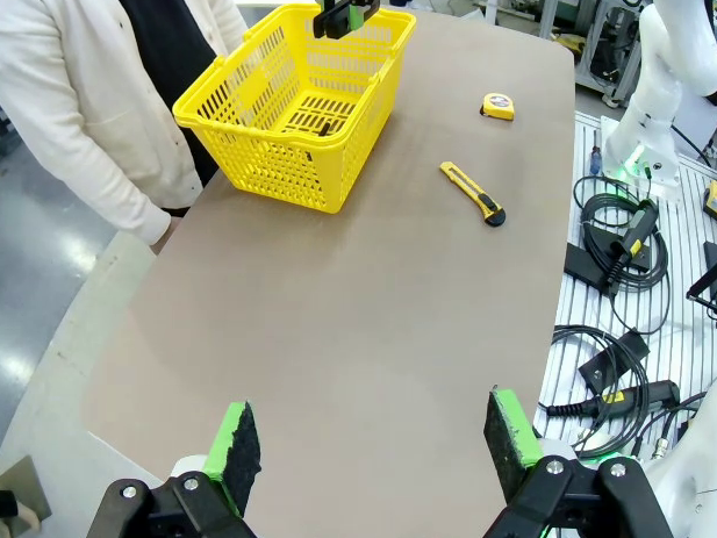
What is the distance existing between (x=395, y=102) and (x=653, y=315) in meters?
0.657

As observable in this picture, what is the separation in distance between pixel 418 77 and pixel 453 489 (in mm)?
759

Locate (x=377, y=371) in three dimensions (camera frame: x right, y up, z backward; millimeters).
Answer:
(24, -129, -520)

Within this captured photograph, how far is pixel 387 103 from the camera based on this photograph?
0.665 meters

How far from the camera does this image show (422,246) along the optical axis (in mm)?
606

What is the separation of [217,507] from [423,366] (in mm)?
458

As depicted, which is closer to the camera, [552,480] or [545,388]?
[552,480]

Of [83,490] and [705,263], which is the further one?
[83,490]

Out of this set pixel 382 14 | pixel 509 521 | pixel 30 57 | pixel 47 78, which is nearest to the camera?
pixel 509 521

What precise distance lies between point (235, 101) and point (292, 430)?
0.495m

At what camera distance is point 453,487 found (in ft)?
1.448

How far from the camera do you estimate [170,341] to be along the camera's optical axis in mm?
549

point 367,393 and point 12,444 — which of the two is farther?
point 12,444

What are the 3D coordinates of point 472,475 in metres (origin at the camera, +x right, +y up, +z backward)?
(0.136, -0.246, -0.447)

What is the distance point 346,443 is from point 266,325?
0.624 feet

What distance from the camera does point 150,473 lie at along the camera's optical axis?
1.502ft

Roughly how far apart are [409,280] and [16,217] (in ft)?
8.393

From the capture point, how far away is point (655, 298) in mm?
695

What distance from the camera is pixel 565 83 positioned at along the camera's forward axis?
80.8 centimetres

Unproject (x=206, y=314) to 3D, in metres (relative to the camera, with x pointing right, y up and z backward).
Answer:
(-0.216, -0.064, -0.568)

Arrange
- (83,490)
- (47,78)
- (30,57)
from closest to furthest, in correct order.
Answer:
1. (30,57)
2. (47,78)
3. (83,490)

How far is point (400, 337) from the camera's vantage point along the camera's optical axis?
0.540 m

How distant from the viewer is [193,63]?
2.084 feet
